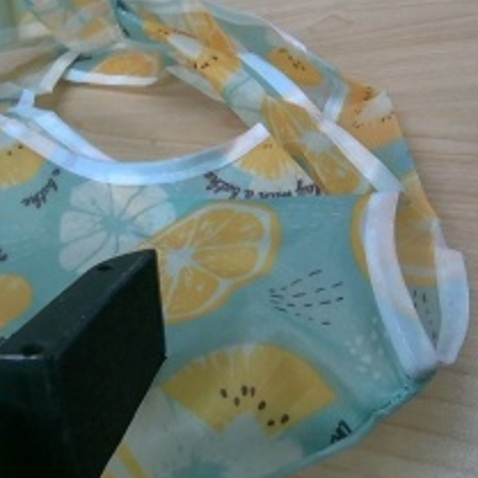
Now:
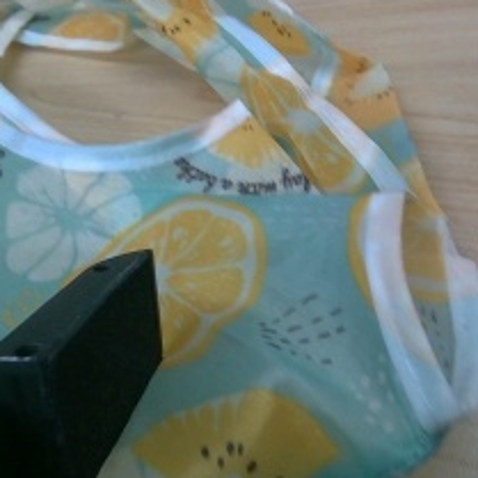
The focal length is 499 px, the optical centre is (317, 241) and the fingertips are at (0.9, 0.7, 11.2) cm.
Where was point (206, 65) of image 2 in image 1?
[232, 95]
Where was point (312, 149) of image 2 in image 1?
[323, 165]
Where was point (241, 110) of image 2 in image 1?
[262, 132]
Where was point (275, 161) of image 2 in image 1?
[291, 173]
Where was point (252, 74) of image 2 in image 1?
[271, 101]
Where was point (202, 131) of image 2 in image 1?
[228, 149]
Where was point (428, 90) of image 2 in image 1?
[427, 113]
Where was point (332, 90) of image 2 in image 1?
[342, 115]
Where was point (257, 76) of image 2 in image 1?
[275, 103]
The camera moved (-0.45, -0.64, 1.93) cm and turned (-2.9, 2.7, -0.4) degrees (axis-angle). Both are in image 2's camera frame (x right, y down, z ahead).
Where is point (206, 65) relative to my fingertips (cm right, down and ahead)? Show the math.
In image 1: (232, 95)
Lens distortion: small
Corrected for the turn = (232, 95) rotated by (2.9, -2.7, 0.4) degrees = (207, 65)
Shift in x = 207 - 206 = 1 px, too small to triangulate
Estimated depth: about 16.6 cm
Right of the camera = (x - centre x) * depth / focal length = (206 - 317) * 16.6 / 499 = -3.7 cm
Down from the camera = (y - centre y) * depth / focal length = (65 - 241) * 16.6 / 499 = -5.9 cm
From the fingertips = (right, down, depth) - fingertips = (-3.7, -5.9, 16.6) - (0.9, 0.7, 11.2) = (-4.6, -6.6, 5.4) cm
If I closed now, would that point be between the fingertips? no
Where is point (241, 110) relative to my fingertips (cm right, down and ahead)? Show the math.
In image 1: (262, 132)
Lens distortion: small
Corrected for the turn = (262, 132) rotated by (2.9, -2.7, 0.4) degrees = (238, 104)
Shift in y = 104 - 110 = -6 px, too small to triangulate
Estimated depth: about 16.3 cm
Right of the camera = (x - centre x) * depth / focal length = (241 - 317) * 16.3 / 499 = -2.5 cm
Down from the camera = (y - centre y) * depth / focal length = (110 - 241) * 16.3 / 499 = -4.3 cm
From the fingertips = (right, down, depth) - fingertips = (-2.5, -4.3, 16.3) - (0.9, 0.7, 11.2) = (-3.4, -5.0, 5.1) cm
If I closed now, would that point be between the fingertips? no
